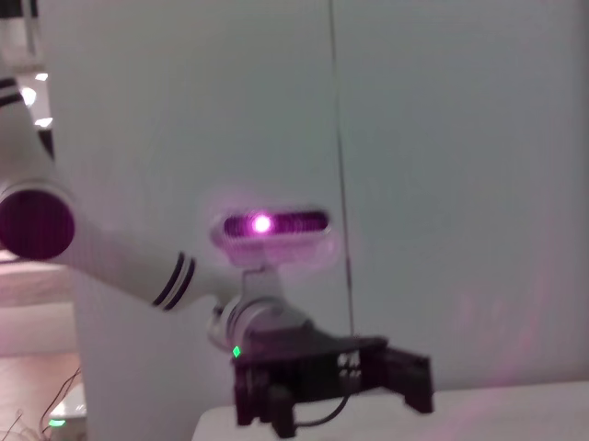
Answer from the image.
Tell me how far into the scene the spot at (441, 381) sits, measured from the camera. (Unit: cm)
84.7 cm
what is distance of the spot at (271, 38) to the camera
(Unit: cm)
72.4 cm
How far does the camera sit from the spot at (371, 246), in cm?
79.6 cm
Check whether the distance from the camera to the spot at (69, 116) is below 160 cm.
yep
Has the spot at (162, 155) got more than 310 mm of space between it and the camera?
yep
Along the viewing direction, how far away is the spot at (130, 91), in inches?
28.5 in
